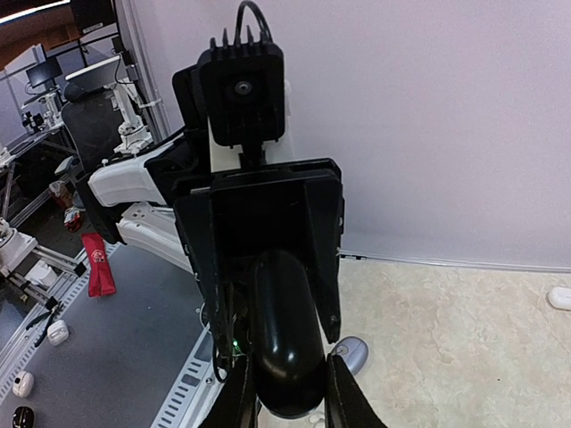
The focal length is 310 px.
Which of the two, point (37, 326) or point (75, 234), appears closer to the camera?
point (37, 326)

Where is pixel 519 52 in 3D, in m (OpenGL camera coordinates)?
(0.315, 0.217, -0.287)

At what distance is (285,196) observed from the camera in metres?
0.166

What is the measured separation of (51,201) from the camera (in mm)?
2597

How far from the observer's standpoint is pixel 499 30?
28.3cm

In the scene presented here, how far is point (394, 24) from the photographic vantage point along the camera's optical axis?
33.3cm

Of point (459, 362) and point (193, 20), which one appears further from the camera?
point (193, 20)

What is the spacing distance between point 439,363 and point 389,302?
0.423ft

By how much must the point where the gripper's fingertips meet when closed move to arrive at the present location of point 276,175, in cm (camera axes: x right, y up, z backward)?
(-0.7, 7.4, -7.7)

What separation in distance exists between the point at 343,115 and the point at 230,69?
0.355 metres

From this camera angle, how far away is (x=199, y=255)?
0.133 m

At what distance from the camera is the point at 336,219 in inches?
5.67

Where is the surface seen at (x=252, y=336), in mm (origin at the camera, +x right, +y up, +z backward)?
(-11, -41, -94)

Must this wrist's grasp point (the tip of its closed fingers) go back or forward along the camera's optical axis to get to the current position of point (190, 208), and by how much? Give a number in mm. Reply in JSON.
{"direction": "forward", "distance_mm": 56}

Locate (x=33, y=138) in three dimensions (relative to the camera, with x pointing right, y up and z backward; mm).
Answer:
(-2608, 761, -2314)

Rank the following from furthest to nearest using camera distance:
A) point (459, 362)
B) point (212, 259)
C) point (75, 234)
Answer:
point (75, 234) > point (459, 362) > point (212, 259)

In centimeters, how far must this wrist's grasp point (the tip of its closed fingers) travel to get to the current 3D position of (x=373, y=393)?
32.4

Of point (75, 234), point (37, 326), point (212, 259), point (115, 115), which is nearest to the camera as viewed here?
point (212, 259)

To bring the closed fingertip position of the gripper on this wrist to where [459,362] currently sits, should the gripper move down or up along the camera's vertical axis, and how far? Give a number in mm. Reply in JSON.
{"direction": "down", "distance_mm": 156}

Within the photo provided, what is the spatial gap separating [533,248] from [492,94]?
318 millimetres

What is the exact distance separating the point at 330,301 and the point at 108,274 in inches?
24.24

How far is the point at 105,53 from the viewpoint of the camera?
10.397ft

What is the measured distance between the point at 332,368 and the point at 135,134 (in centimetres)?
122.7

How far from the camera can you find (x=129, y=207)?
0.432 metres

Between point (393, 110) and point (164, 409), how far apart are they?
0.545 meters

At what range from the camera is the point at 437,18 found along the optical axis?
0.307m
